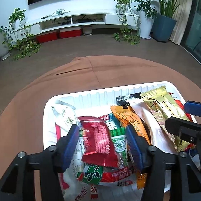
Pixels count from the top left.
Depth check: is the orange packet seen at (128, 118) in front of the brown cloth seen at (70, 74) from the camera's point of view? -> Yes
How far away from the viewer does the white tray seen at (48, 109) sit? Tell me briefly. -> 16.3 cm.
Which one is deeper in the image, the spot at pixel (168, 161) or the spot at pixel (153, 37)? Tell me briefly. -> It would be the spot at pixel (153, 37).
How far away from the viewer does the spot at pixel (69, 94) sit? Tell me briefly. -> Looks like 18.2 cm.
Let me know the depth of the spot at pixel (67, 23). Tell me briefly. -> It's 132.2 cm away.
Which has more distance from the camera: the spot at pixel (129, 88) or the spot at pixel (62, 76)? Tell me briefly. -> The spot at pixel (62, 76) is farther.
